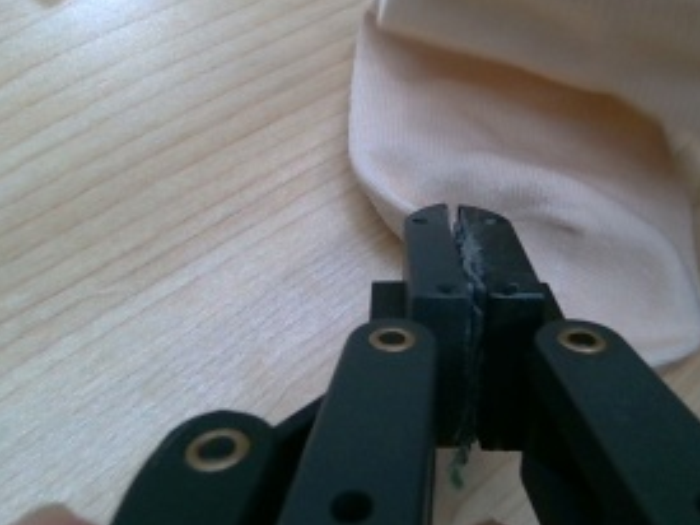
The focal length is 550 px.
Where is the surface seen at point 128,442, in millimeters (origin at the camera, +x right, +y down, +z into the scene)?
(-37, 30, 97)

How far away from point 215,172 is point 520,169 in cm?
6.5

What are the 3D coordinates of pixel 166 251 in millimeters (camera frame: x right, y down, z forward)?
(-36, -2, 112)

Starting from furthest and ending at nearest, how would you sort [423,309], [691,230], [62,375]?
[691,230]
[62,375]
[423,309]

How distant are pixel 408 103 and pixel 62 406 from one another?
0.090 metres

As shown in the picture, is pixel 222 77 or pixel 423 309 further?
pixel 222 77

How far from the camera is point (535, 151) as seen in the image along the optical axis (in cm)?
11.6

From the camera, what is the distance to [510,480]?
0.095 metres

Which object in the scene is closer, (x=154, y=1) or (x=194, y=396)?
(x=194, y=396)

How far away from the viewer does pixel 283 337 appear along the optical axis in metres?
0.107

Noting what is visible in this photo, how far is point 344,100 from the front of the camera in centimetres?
12.9

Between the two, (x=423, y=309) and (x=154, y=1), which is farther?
(x=154, y=1)

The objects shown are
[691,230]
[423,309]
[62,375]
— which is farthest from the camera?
[691,230]

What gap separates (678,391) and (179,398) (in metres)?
0.093

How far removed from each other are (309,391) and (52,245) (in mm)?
57

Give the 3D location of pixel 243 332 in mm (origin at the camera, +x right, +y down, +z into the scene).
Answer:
(-20, 13, 107)

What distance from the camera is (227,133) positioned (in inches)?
4.92

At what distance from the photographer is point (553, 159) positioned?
115 millimetres

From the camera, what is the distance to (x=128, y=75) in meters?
0.129

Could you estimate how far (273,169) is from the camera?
0.122 meters

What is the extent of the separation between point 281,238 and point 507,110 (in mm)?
59

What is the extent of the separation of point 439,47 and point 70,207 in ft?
0.291

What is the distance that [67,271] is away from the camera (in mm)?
109
